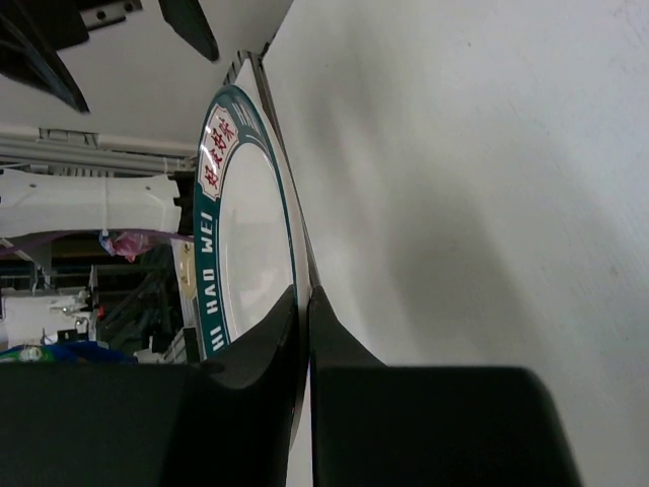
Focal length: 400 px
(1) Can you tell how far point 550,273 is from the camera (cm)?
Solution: 27.8 centimetres
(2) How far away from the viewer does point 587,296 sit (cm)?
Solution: 25.8 centimetres
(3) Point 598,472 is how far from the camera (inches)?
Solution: 9.9 inches
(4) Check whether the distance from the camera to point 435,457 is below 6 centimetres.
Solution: yes
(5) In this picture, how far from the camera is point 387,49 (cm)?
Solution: 41.3 centimetres
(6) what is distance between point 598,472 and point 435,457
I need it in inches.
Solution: 12.1 inches
